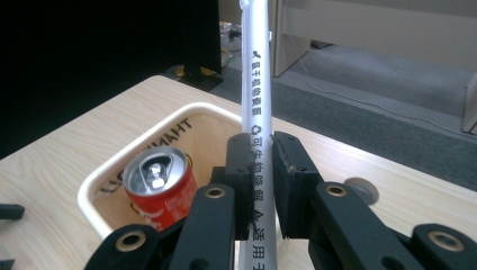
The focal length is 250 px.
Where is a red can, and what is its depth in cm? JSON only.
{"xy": [158, 176], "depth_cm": 19.8}
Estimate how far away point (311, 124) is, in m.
1.365
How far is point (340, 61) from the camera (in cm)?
184.3
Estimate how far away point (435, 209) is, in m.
0.324
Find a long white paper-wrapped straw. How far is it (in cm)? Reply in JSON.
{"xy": [257, 255], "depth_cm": 8.3}
